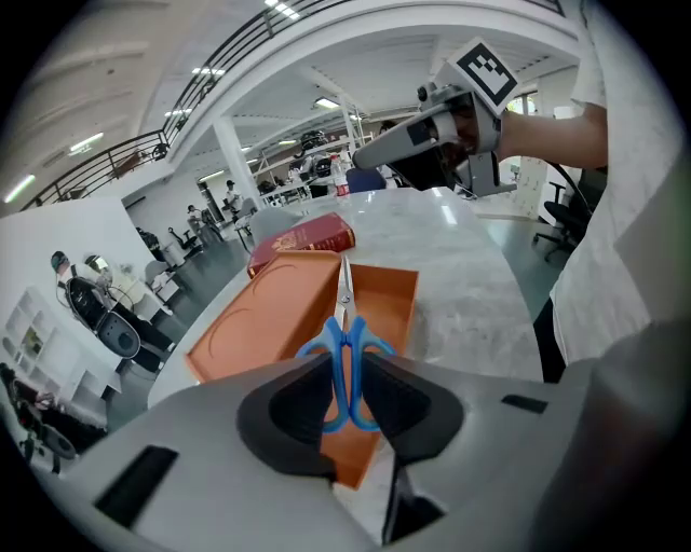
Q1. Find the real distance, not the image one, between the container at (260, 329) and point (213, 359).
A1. That's roughly 80 millimetres.

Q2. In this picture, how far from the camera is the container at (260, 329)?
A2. It's 188 millimetres away.

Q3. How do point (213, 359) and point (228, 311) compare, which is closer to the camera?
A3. Point (213, 359) is the nearer one.

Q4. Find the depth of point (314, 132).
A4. Somewhere near 1827 millimetres.

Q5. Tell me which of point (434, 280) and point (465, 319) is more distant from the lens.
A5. My answer is point (434, 280).

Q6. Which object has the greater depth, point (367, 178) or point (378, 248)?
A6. That's point (367, 178).

